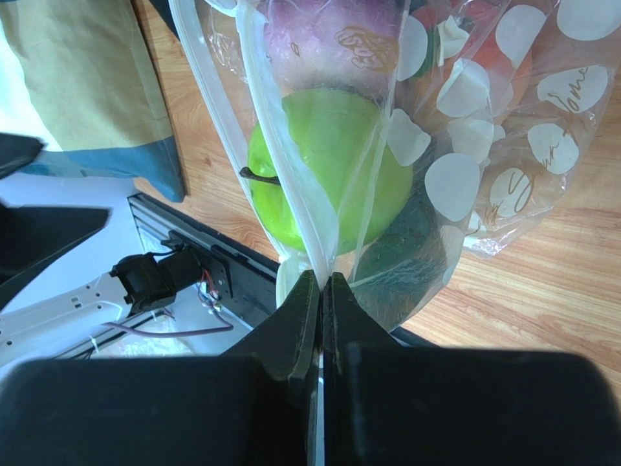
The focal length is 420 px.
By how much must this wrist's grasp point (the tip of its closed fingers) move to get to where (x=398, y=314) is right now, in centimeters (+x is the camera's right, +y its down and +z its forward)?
(3.2, 1.5, 1.3)

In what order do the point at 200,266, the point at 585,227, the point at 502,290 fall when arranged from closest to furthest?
the point at 585,227 < the point at 502,290 < the point at 200,266

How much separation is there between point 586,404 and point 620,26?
24.3 centimetres

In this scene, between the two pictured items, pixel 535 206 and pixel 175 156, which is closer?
pixel 535 206

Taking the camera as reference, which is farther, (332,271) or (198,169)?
(198,169)

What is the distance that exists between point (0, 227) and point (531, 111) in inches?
13.12

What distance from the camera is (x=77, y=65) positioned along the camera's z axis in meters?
0.535

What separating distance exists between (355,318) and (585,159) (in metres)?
0.212

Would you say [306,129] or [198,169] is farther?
[198,169]

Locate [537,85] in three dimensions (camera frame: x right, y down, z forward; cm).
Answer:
(12.0, -7.7, 21.4)

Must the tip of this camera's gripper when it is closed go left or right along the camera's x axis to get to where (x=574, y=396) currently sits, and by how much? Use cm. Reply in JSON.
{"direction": "right", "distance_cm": 1.7}

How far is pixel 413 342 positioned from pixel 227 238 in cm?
34.2

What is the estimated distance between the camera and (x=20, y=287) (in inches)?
10.39

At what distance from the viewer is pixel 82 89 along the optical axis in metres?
0.548

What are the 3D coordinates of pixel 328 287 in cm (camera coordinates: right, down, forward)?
(0.5, 1.6, 12.5)

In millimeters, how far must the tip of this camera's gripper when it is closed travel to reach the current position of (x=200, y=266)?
607

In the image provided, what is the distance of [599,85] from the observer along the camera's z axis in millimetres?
212

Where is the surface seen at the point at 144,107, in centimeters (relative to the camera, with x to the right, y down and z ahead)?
(-23.6, -17.8, 59.7)

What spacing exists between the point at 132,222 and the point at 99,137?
0.419 m

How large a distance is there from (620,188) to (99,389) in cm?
27.6

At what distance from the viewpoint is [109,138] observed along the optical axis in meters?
0.592

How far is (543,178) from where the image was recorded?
23.2cm

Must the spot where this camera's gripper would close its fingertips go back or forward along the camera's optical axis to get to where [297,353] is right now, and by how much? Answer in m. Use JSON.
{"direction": "back", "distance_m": 0.071}

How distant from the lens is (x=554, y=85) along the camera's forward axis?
21.2cm

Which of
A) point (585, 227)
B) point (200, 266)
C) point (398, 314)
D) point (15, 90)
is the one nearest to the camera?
point (398, 314)

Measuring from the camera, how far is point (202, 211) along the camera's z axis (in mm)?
666

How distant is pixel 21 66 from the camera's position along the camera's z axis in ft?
1.771
